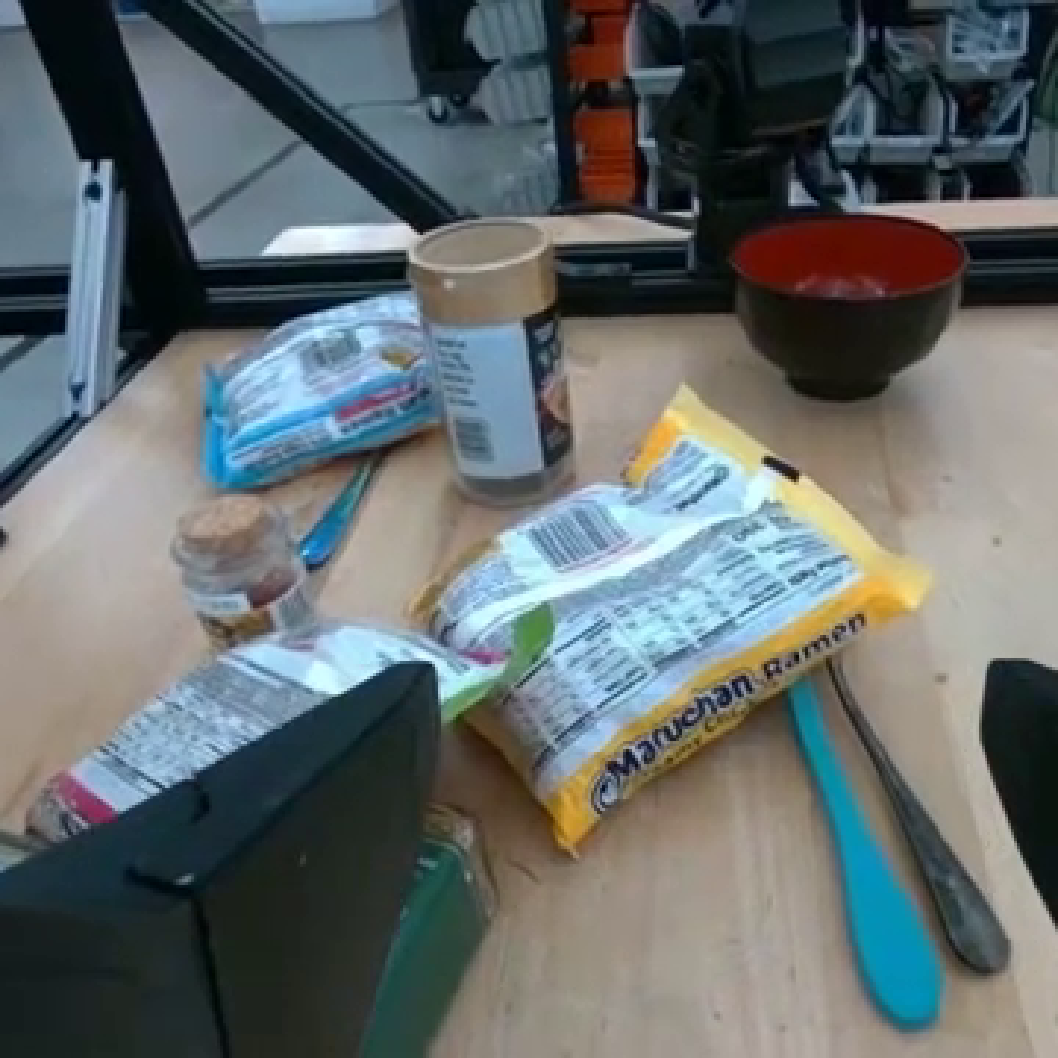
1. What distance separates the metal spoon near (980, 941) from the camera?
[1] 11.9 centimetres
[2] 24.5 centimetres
2
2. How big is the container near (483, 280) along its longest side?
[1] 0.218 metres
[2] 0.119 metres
2
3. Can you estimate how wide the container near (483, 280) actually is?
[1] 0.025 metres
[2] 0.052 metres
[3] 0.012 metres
2
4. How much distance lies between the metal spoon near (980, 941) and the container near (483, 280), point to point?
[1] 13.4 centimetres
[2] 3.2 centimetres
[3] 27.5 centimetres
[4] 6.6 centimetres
3
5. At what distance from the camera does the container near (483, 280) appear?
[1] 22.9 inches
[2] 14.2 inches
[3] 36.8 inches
2
